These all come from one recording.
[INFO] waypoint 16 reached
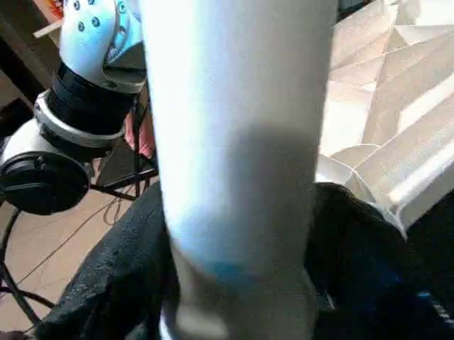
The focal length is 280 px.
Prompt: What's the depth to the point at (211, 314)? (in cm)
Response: 7.6

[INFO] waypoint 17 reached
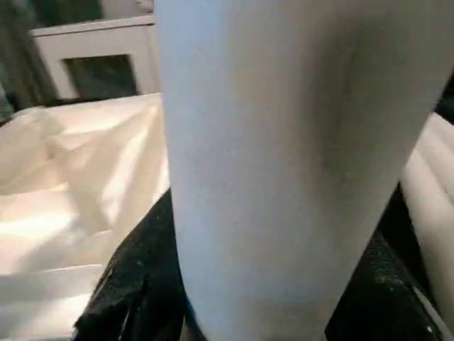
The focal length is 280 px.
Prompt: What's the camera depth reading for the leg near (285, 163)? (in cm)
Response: 4.8

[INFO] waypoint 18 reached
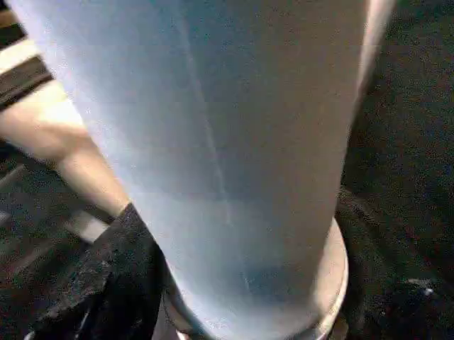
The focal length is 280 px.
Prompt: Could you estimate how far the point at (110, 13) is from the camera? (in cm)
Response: 3.3

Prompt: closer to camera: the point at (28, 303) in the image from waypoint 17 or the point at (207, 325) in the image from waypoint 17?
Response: point at (207, 325) in the image from waypoint 17

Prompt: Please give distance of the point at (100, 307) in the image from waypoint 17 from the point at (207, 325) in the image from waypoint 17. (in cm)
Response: 3.0

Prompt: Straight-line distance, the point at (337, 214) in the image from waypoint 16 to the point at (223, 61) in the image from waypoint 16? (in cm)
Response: 5.1

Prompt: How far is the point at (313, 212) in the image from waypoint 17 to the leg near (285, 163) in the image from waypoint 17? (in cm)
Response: 1.2

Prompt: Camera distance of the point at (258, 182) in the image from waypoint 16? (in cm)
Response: 6.2

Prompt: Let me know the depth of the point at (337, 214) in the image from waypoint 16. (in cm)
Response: 7.6

